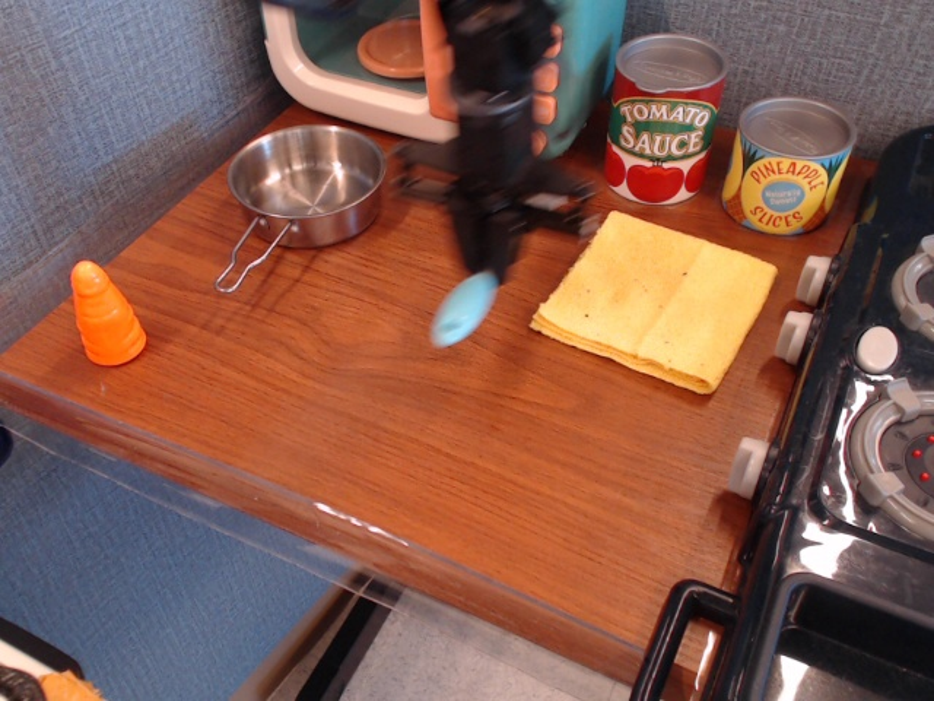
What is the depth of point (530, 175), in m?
0.42
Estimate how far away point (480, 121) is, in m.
0.39
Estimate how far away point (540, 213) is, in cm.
42.7
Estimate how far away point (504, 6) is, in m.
0.37
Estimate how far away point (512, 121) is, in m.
0.39
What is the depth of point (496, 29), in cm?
35.8
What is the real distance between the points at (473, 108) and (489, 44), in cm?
2.8
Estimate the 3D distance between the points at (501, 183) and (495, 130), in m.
0.03
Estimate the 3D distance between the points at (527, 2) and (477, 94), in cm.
5.0
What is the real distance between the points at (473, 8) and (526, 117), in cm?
5.7
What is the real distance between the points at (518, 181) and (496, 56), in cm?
6.6
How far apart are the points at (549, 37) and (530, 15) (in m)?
0.03
